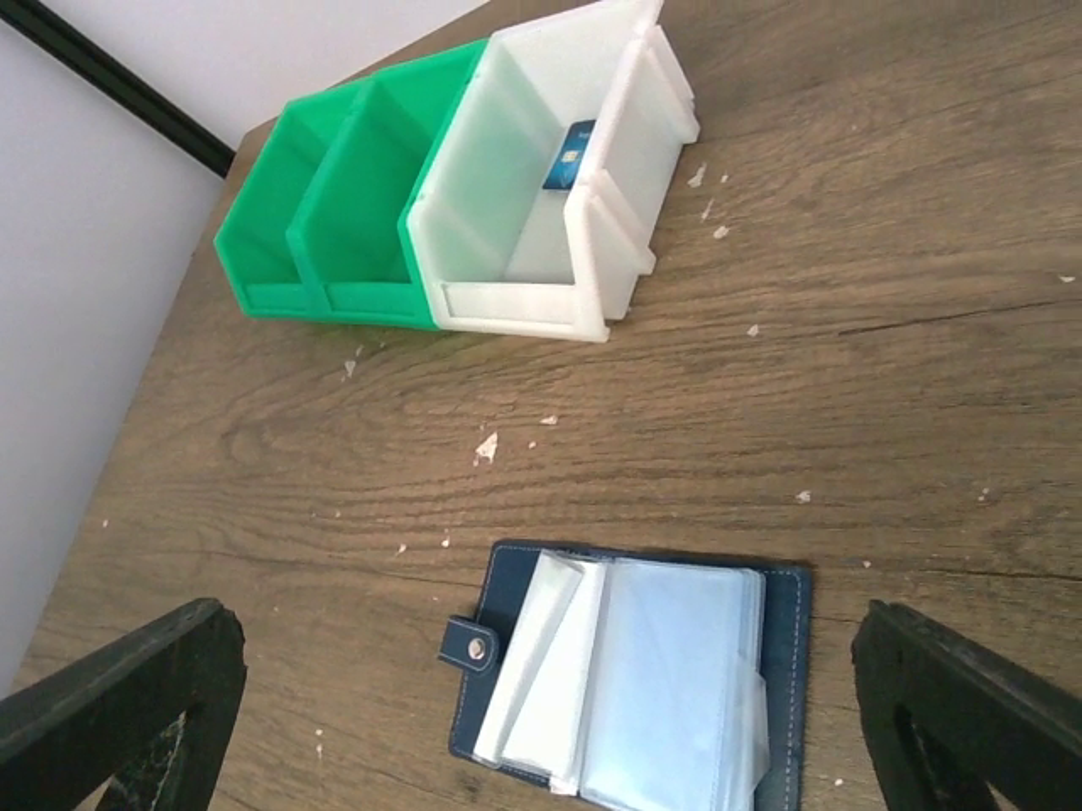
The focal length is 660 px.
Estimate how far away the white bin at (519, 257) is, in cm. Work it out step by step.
Actual span ≈ 13.1 cm
Opposite edges: (448, 129), (661, 201)
Span in the image = sqrt((661 - 448)^2 + (201 - 129)^2) = 225 px
Depth = focal length * actual span / span in the image = 660 * 13.1 / 225 = 38.4 cm
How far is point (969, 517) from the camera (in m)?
0.237
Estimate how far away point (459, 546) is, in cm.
36.3
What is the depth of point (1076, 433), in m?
0.229
